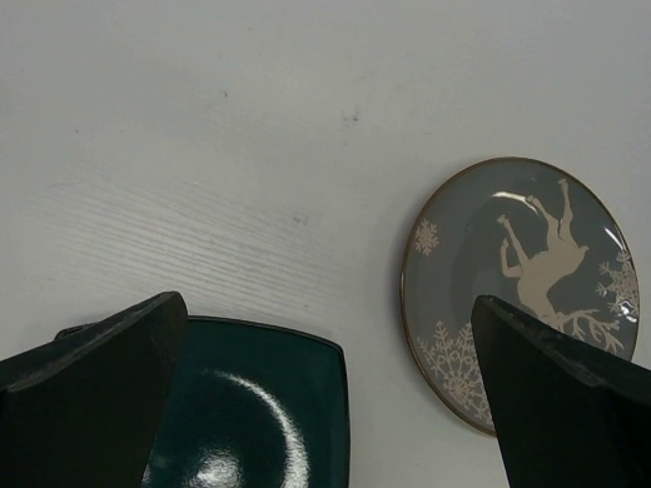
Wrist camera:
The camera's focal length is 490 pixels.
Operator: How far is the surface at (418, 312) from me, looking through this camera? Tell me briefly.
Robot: About 13.5 inches from the camera.
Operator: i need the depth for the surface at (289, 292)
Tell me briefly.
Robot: 13.2 inches.
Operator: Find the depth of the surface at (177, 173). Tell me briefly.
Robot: 12.9 inches.
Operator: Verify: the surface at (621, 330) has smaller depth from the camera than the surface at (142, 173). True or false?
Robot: False.
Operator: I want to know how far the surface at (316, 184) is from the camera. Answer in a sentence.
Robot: Its depth is about 13.8 inches.
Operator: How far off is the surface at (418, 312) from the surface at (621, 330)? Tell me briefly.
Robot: Roughly 7.1 inches.
